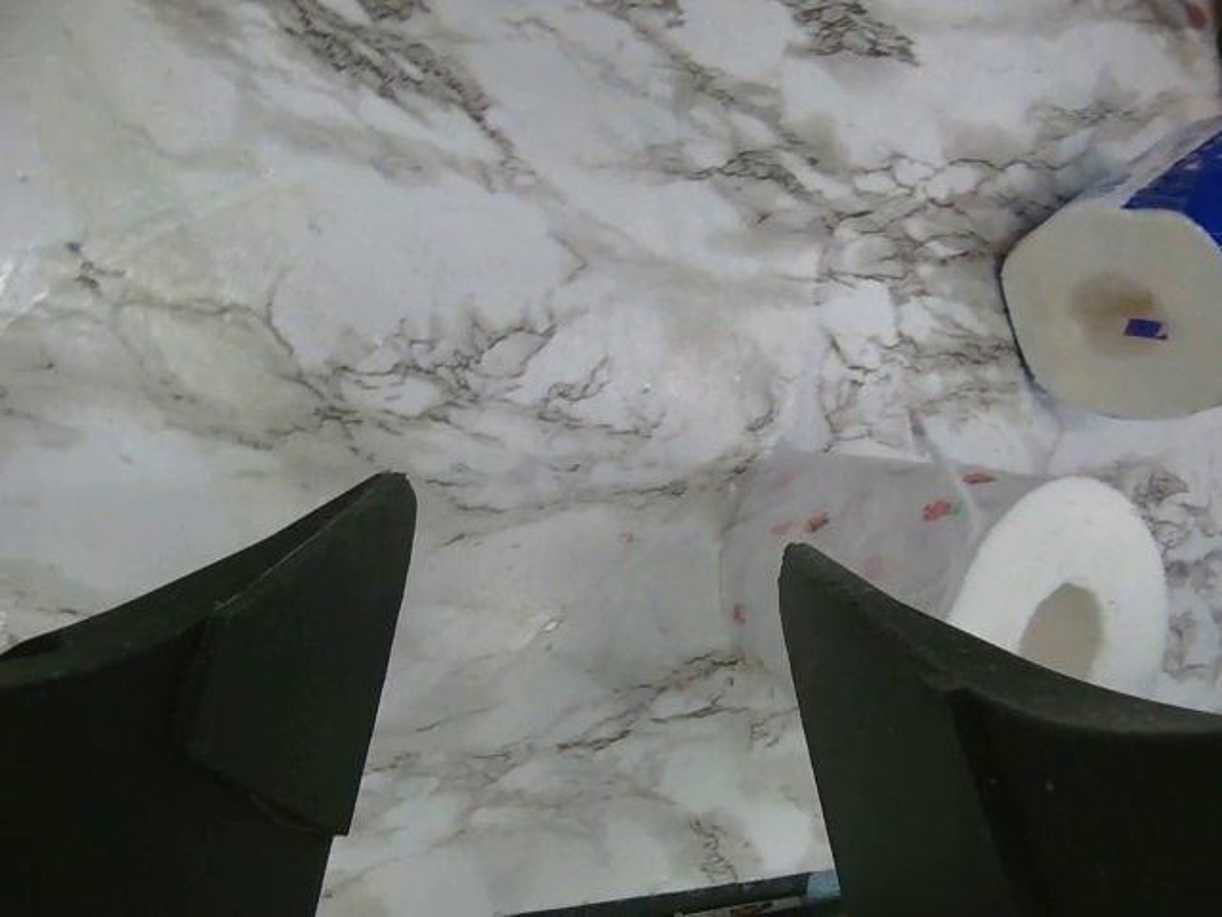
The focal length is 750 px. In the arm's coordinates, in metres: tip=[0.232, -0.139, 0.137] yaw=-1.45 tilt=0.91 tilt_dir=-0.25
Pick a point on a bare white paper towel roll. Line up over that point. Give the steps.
Bare white paper towel roll: pixel (1037, 564)
Spot straight below the gripper: (446, 505)
Offset right in the picture ≈ 0.152 m
Offset up in the picture ≈ -0.014 m
Picture right, in the arm's axes = (cos(yaw), sin(yaw)) = (cos(-1.45), sin(-1.45)) = (0.121, -0.993)
Picture up, in the arm's axes = (-sin(yaw), cos(yaw)) = (0.993, 0.121)
Move = offset right * picture right + offset up * picture up = 0.152 * (0.121, -0.993) + (-0.014) * (0.993, 0.121) = (0.004, -0.153) m
Target = tip + move = (0.232, -0.139) + (0.004, -0.153) = (0.236, -0.292) m
Distance to move = sqrt(0.004^2 + (-0.153)^2) = 0.153 m
Already lined up (within 0.02 m)? 0.153 >= 0.02, so no
